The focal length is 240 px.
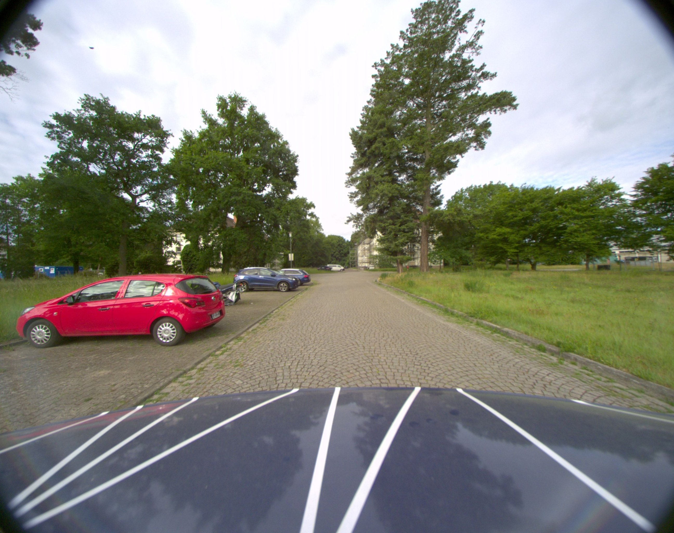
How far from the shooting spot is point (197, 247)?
37.1 m

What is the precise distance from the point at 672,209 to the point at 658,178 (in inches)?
124

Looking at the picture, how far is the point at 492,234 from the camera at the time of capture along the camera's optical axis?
102 ft

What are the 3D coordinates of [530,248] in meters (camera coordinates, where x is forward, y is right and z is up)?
(29.62, 24.03, 2.62)

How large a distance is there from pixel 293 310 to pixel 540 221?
112 feet

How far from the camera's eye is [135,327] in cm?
476

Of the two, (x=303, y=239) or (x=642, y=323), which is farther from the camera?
(x=303, y=239)

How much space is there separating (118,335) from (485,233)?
3640 centimetres

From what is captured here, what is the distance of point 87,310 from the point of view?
480 centimetres

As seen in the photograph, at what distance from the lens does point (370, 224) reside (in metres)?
26.8

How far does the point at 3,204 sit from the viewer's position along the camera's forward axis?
29991 mm

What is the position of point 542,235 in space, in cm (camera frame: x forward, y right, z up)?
(3031, 2612, 423)

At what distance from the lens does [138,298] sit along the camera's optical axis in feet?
16.9

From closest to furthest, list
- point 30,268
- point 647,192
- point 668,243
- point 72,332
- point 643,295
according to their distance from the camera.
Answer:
point 72,332
point 643,295
point 668,243
point 647,192
point 30,268

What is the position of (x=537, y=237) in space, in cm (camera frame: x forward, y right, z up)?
(3135, 2635, 420)

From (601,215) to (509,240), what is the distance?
9157 millimetres

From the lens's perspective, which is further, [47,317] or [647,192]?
[647,192]

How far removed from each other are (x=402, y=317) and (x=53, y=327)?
27.0 feet

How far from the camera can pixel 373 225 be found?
26837mm

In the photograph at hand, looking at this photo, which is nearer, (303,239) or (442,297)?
(442,297)

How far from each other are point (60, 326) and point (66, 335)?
0.21m

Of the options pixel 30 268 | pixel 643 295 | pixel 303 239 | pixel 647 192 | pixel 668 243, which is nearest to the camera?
pixel 643 295

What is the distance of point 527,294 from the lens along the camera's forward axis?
1070 cm
